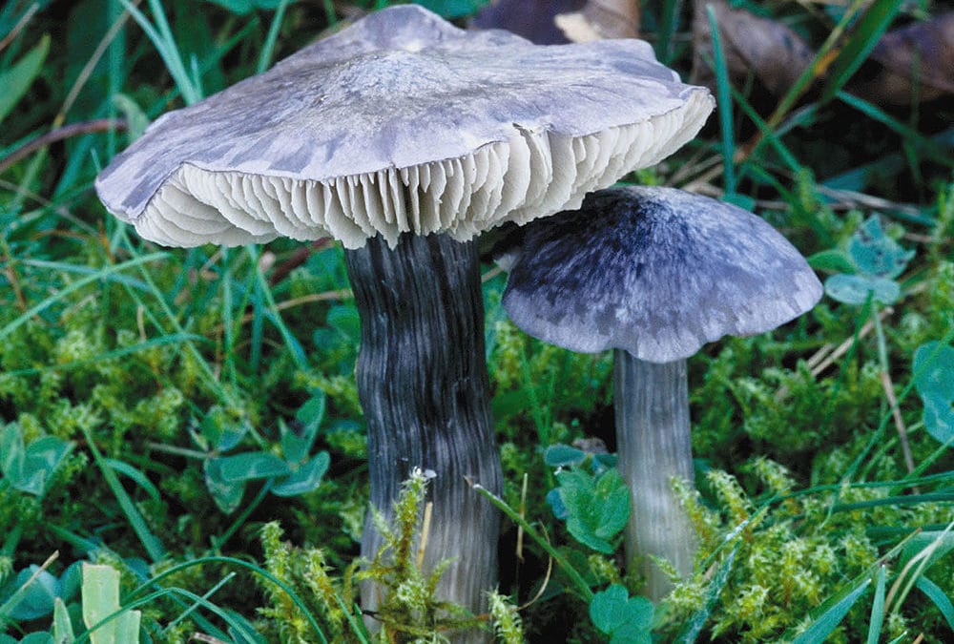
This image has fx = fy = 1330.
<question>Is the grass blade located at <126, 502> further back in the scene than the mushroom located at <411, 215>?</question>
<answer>Yep</answer>
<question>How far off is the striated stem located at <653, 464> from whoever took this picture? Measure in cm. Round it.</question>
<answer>Approx. 21 centimetres</answer>
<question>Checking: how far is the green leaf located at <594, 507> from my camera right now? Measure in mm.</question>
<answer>Approx. 197 millimetres</answer>
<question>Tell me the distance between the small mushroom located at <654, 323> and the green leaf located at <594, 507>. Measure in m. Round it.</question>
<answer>Approx. 0.03 metres</answer>
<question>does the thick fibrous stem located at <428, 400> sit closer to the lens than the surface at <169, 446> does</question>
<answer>Yep</answer>
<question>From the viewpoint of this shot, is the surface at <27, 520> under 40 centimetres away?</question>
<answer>Yep</answer>
